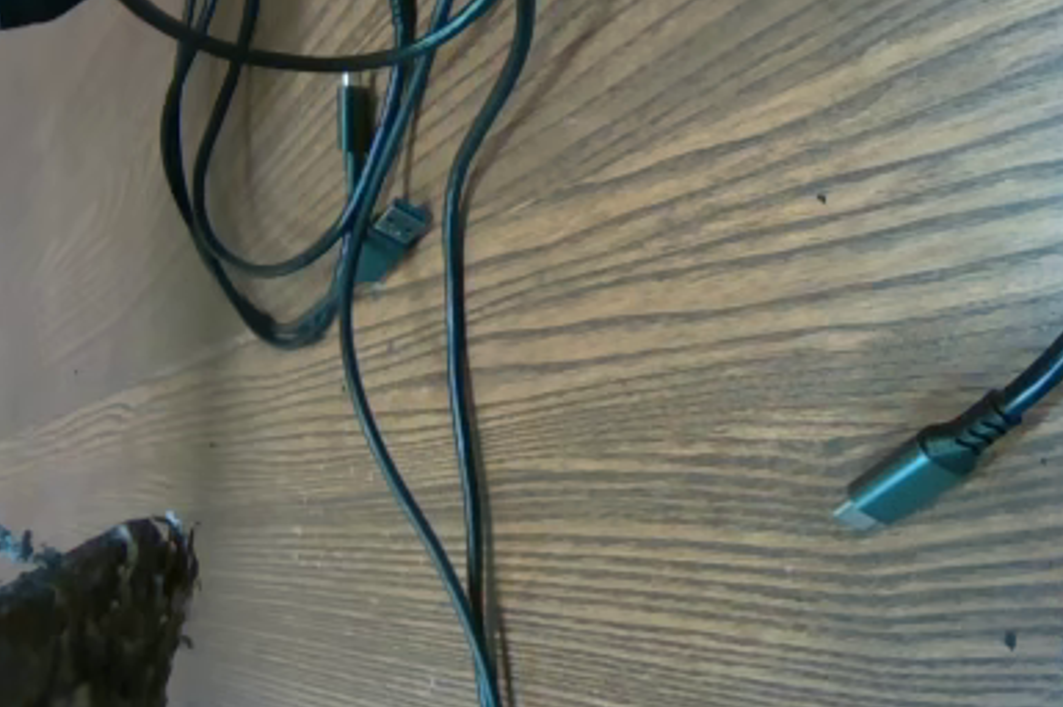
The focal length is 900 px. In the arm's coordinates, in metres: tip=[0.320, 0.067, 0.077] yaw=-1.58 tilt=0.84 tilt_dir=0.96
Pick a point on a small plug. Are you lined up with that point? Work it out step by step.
Small plug: pixel (931, 465)
Spot straight below the gripper: (972, 449)
Gap right in the picture ≈ -0.007 m
Gap up in the picture ≈ -0.004 m
Picture right, in the arm's axes = (cos(yaw), sin(yaw)) = (cos(-1.58), sin(-1.58)) = (-0.009, -1.000)
Picture up, in the arm's axes = (-sin(yaw), cos(yaw)) = (1.000, -0.009)
Move = gap right * picture right + gap up * picture up = -0.007 * (-0.009, -1.000) + (-0.004) * (1.000, -0.009) = (-0.004, 0.007) m
New position = tip + move = (0.320, 0.067) + (-0.004, 0.007) = (0.316, 0.074) m
Distance to move = sqrt((-0.004)^2 + 0.007^2) = 0.008 m
Lined up (within 0.02 m)? 0.008 < 0.02, so yes
